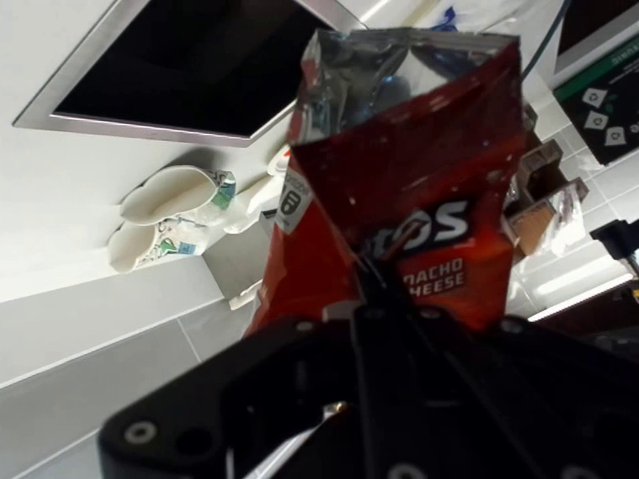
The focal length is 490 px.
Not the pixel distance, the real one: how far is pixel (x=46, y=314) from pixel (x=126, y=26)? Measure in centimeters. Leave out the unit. 50.3
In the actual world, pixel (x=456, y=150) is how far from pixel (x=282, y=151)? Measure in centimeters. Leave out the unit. 47.7
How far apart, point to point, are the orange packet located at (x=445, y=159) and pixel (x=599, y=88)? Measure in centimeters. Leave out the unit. 152.3
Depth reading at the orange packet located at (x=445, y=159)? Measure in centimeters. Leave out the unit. 14.5
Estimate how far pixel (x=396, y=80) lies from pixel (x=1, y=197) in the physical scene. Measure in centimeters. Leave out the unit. 36.2
